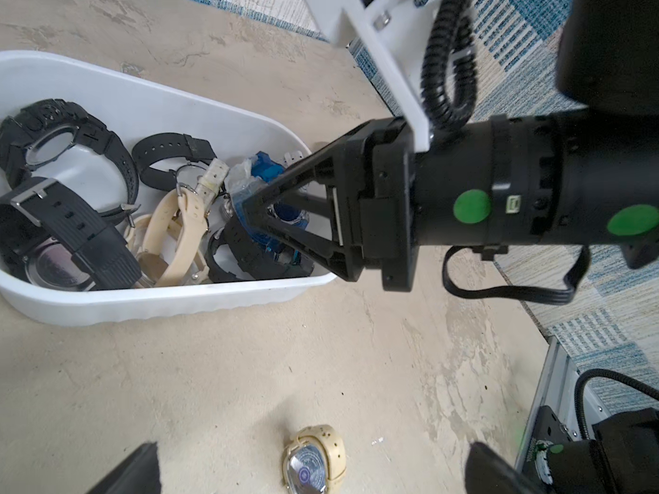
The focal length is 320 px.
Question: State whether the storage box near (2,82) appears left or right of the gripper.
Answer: left

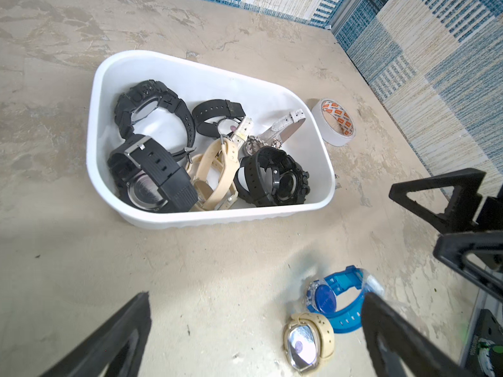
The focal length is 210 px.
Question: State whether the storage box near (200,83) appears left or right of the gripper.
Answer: left

